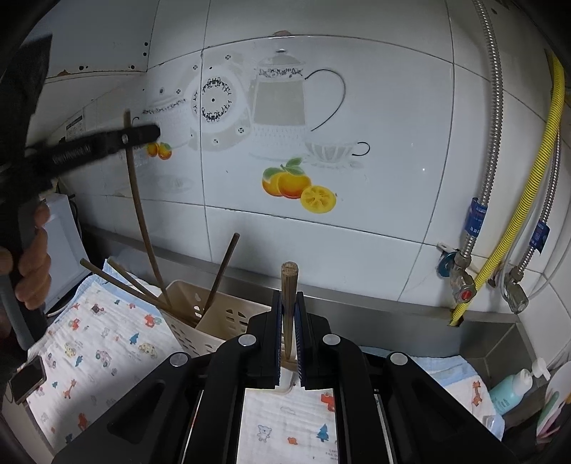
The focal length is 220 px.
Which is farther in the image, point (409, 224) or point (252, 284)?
point (252, 284)

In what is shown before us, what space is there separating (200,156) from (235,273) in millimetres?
199

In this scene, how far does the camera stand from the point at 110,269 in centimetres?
46.4

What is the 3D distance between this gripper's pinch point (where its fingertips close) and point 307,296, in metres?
0.209

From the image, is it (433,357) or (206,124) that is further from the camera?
(433,357)

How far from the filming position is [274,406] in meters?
0.266

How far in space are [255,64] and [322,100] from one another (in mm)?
100

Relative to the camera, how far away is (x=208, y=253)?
383 mm

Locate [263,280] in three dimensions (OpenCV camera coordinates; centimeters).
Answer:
(-3.5, 6.2, 35.6)

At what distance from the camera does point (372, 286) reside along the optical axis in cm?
32.0

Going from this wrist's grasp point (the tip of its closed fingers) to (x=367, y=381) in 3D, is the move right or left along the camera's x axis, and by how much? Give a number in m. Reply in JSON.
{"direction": "right", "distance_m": 0.025}

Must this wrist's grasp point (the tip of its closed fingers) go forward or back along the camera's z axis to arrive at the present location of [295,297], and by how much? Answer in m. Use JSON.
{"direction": "back", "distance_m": 0.018}

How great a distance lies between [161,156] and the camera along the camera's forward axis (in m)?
0.310

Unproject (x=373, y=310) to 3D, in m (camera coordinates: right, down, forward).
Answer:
(0.137, 0.104, 0.310)

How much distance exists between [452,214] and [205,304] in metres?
0.358

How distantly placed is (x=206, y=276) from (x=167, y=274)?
112 millimetres

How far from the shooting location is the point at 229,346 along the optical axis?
0.074 meters

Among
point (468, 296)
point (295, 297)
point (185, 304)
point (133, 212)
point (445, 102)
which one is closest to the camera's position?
point (295, 297)

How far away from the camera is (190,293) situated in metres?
0.300

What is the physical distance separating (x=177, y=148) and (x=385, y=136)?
299mm

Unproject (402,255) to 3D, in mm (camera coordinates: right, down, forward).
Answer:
(167, 17, 281)

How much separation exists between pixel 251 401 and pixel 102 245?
56.3 centimetres

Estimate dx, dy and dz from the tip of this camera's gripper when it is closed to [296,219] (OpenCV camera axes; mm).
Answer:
(15, -69, 173)

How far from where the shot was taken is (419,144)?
0.205 m

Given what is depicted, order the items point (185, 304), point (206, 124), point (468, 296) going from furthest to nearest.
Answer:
point (185, 304) > point (206, 124) > point (468, 296)

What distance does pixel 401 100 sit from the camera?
187mm

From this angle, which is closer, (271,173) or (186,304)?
(271,173)
